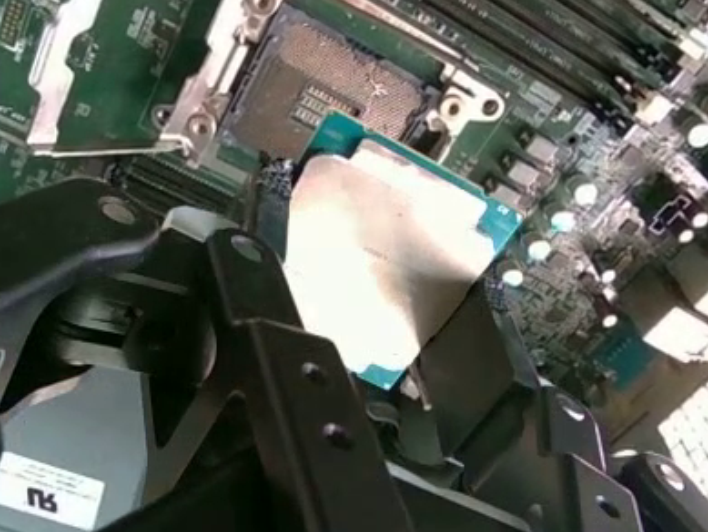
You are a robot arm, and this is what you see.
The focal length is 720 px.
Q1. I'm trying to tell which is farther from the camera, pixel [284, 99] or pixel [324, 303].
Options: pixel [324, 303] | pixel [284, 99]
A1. pixel [284, 99]

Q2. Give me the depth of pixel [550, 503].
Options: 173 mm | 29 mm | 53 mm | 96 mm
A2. 96 mm

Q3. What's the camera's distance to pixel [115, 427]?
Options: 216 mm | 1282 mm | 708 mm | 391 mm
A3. 216 mm

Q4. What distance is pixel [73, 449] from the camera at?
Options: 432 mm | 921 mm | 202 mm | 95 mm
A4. 202 mm

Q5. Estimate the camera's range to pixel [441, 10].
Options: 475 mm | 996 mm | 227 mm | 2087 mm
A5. 227 mm

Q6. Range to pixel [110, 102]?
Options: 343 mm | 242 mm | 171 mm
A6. 242 mm

